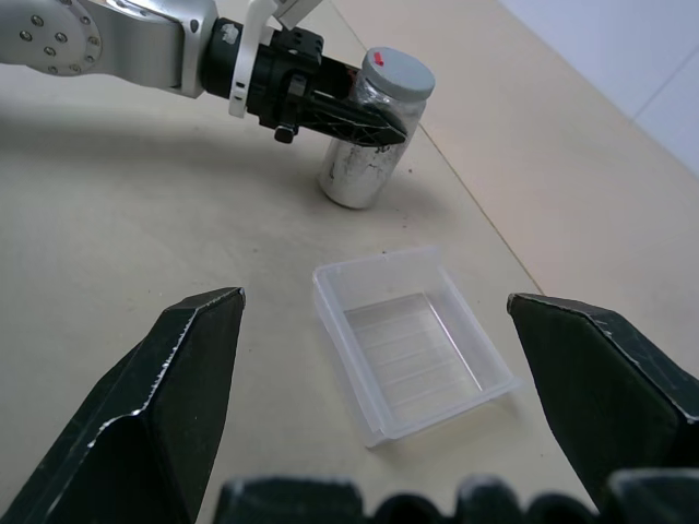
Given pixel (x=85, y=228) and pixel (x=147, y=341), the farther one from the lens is pixel (x=85, y=228).
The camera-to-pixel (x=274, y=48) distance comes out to 27.0 cm.
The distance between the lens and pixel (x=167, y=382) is 6.3 cm.
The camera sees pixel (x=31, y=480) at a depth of 5.4 cm.
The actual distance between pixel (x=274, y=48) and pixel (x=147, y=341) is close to 24.9 cm.
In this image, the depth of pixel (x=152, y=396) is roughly 6.0 cm.
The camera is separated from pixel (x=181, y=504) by 6.7 cm.
